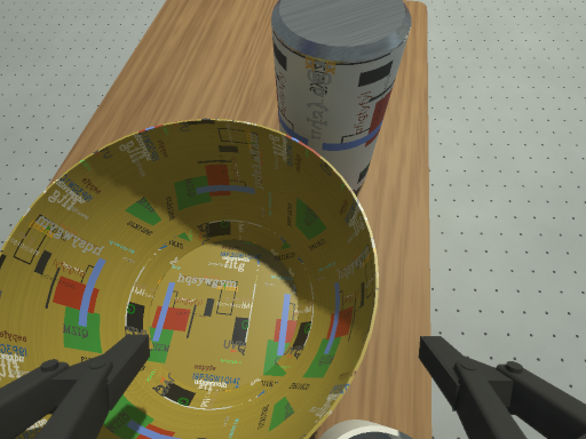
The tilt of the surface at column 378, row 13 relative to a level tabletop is 0 degrees.
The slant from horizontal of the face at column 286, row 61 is 90 degrees.
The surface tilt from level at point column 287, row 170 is 77 degrees.
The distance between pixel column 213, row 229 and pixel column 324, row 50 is 13.1 centimeters.
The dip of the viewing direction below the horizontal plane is 62 degrees.
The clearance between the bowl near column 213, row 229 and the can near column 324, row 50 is 1.8 centimeters.
